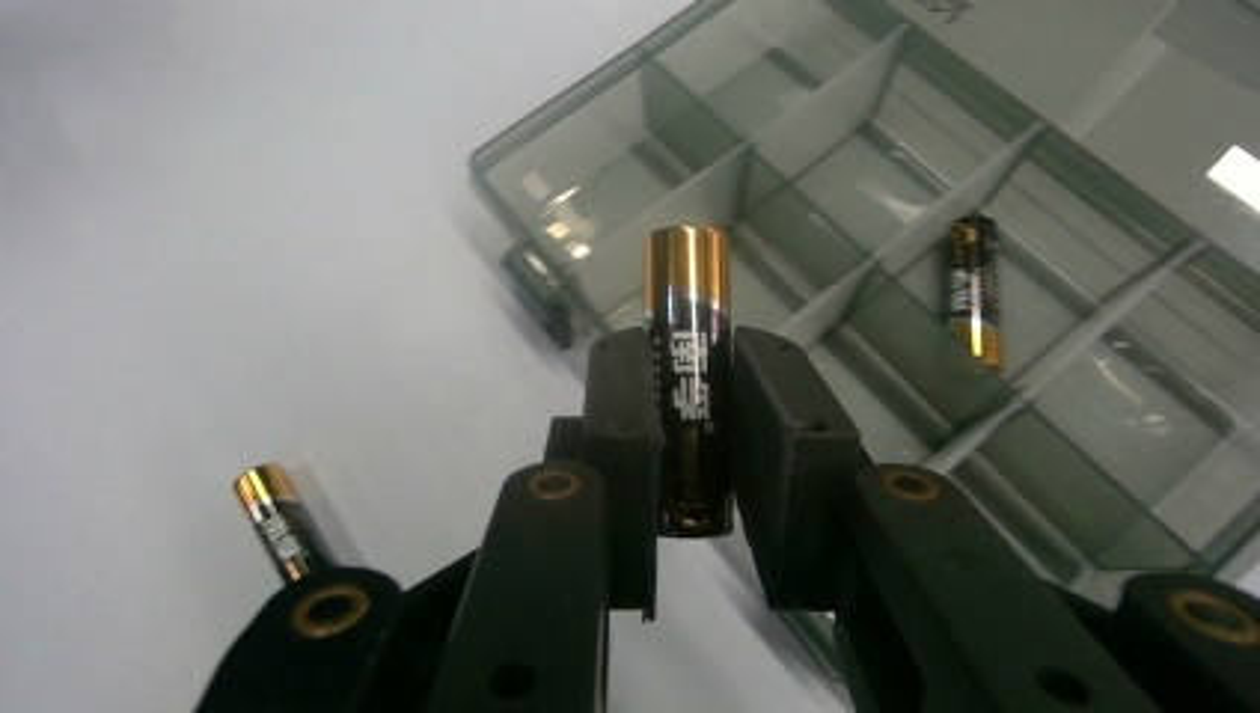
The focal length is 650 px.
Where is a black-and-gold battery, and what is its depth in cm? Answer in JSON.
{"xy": [265, 488], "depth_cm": 19.0}
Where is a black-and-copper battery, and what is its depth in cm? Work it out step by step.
Location: (973, 319)
Opposite edges: (950, 294), (998, 292)
Apparent size = sqrt((998 - 950)**2 + (294 - 292)**2) = 48 px
Actual size ~ 1.3 cm
Depth = focal length * actual size / apparent size = 650 * 1.3 / 48 = 17.6 cm
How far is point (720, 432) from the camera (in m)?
0.10
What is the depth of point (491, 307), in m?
0.22
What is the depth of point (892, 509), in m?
0.07
